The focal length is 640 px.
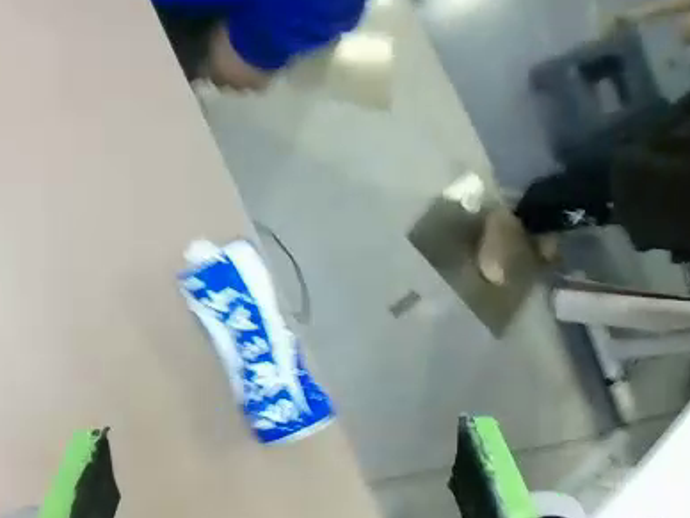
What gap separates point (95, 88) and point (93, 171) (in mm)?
61

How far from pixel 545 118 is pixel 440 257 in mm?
617

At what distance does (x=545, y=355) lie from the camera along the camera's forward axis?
5.450ft

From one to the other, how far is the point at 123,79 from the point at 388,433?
1.150 metres

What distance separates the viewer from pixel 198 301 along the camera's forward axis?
1.240ft

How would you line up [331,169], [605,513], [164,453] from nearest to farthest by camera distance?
[164,453] < [605,513] < [331,169]

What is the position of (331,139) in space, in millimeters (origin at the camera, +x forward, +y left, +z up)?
(1478, 28, 277)

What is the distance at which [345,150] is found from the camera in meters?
1.491

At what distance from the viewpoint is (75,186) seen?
0.383 meters

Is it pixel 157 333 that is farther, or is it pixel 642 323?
pixel 642 323

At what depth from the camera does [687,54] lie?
1667mm

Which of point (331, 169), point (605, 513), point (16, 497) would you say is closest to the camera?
point (16, 497)

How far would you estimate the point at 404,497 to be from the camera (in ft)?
4.592

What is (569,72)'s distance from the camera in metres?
1.805

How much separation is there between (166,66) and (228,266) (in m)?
0.163

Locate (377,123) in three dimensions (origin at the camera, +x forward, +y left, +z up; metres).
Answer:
(1.549, -0.084, 0.329)

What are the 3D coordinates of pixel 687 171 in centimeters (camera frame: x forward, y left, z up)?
(94.6, -56.4, 13.9)

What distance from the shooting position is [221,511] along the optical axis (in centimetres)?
38.4

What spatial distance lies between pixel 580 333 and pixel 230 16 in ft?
4.799

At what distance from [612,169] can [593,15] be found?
1.270 metres

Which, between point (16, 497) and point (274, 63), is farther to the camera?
point (274, 63)

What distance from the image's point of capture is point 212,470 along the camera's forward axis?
0.387m

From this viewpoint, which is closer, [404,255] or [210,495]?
[210,495]
